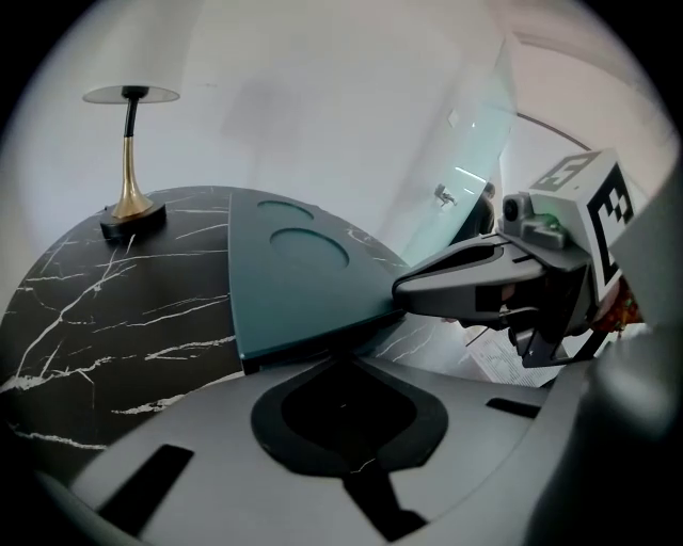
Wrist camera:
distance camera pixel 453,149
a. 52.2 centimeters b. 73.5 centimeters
b.
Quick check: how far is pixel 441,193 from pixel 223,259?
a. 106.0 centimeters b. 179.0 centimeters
a.
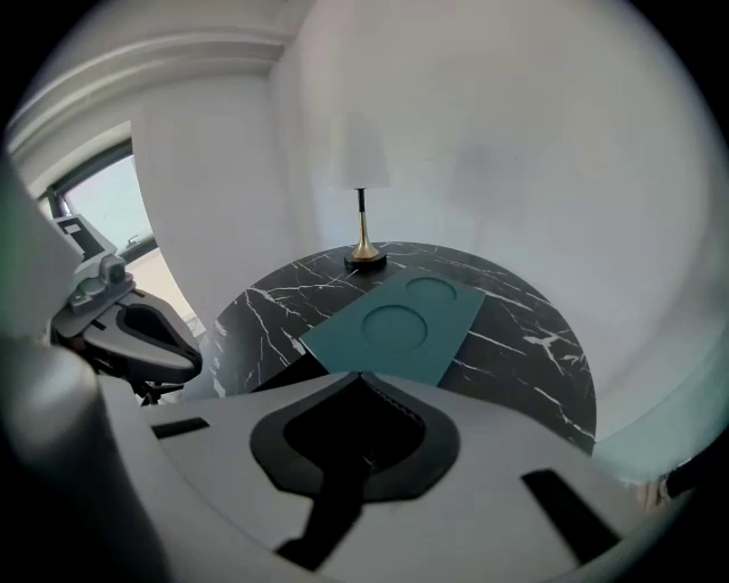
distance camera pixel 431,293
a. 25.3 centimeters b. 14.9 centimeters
a.
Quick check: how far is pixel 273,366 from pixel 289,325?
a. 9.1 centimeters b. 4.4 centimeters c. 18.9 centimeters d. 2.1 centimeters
a.
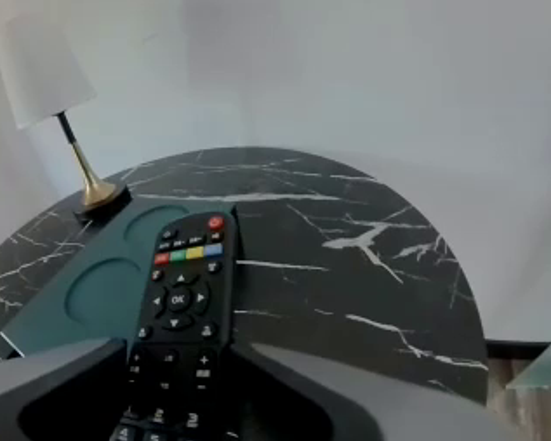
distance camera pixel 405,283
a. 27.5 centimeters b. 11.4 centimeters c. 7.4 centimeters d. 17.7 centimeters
a.
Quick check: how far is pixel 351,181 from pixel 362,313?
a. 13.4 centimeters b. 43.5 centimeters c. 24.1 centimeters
c.
